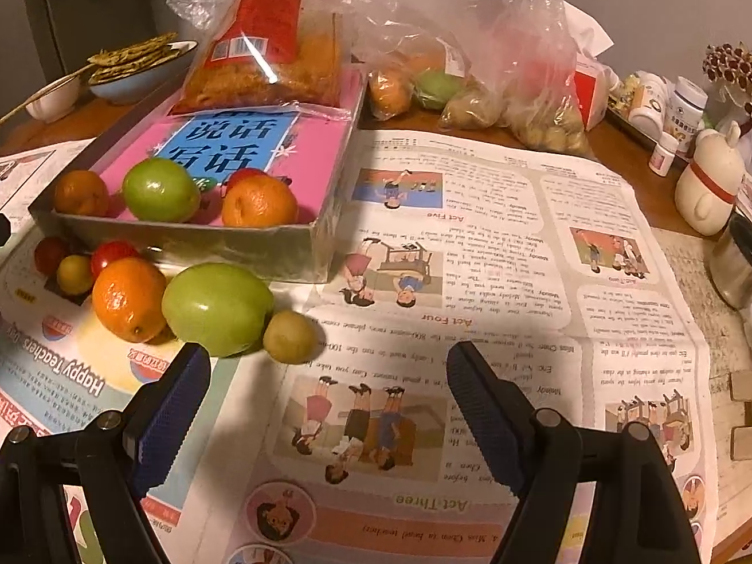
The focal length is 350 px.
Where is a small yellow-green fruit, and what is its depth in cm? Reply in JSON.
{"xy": [289, 337], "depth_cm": 14.1}
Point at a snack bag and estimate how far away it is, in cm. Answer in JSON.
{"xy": [266, 39], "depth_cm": 28.6}
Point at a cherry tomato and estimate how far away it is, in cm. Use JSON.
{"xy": [113, 251], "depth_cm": 16.8}
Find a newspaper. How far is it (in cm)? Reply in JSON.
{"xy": [478, 251], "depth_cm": 19.4}
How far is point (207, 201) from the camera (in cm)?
22.3
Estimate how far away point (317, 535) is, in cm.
10.0
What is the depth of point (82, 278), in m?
0.17
